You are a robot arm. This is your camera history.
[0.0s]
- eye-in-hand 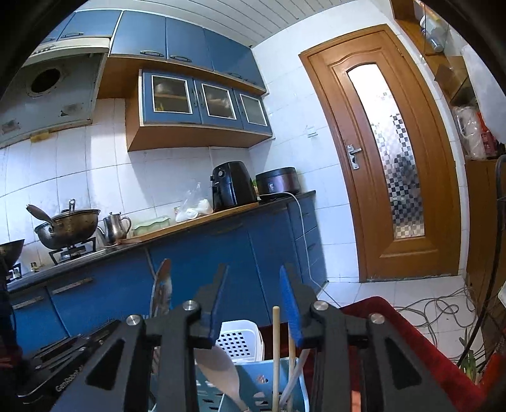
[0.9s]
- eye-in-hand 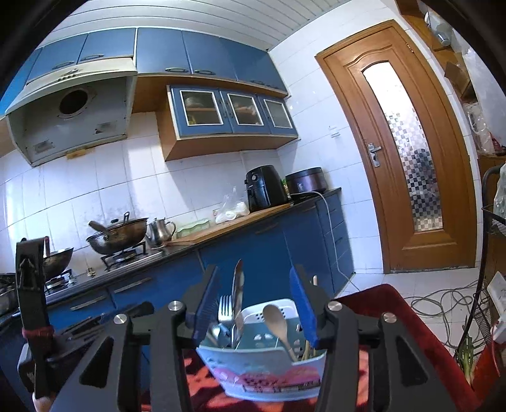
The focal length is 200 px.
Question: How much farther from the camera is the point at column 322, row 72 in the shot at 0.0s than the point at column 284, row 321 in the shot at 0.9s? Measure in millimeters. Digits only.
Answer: 863

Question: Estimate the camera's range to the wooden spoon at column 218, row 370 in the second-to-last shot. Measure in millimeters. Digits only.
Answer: 117

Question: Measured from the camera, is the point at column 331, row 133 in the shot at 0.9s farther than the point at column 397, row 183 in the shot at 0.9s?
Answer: yes

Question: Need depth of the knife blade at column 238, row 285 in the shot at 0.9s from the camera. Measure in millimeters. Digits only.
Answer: 298

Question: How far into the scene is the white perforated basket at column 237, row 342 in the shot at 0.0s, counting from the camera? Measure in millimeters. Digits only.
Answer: 276

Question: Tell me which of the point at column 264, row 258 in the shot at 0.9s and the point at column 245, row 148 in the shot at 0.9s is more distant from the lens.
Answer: point at column 245, row 148 in the shot at 0.9s

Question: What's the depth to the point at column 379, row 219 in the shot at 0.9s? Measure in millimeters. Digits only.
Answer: 1269

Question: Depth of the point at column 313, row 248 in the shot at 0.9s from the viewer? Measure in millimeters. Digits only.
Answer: 1172

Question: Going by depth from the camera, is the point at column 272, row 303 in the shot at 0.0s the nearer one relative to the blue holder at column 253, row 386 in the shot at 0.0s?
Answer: no

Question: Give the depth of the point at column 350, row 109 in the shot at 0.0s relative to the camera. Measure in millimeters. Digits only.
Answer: 1084

